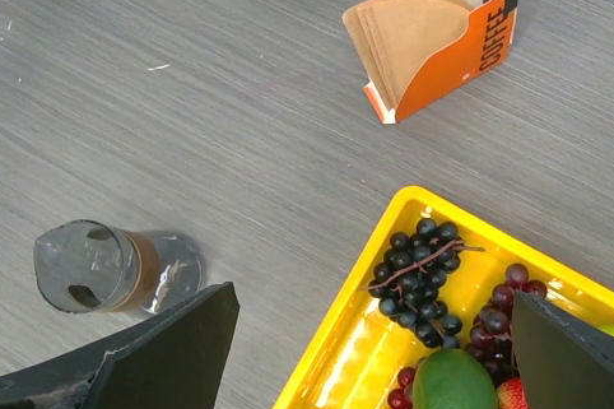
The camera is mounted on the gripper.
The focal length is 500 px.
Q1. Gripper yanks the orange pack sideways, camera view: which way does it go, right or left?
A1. Left

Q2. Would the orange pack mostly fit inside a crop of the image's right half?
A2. Yes

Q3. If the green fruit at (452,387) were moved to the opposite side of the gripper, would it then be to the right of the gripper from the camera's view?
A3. No

